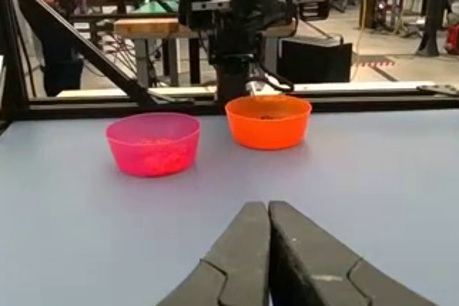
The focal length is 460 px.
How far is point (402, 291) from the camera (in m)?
0.065
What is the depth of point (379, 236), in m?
0.407
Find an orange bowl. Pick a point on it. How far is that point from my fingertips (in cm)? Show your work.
Where the fingertips would meet: at (261, 231), depth ≈ 10.9 cm
Orange bowl: at (265, 123), depth ≈ 58.6 cm
Ahead = object depth − fingertip depth = 58.6 − 10.9 = 47.7 cm
Right of the fingertips ≈ 5.2 cm
Down from the fingertips ≈ -5.6 cm
Straight-line distance = √(ahead² + right² + down²) = √(47.7² + 5.2² + (-5.6)²) = 48.3 cm
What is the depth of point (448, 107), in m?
0.744
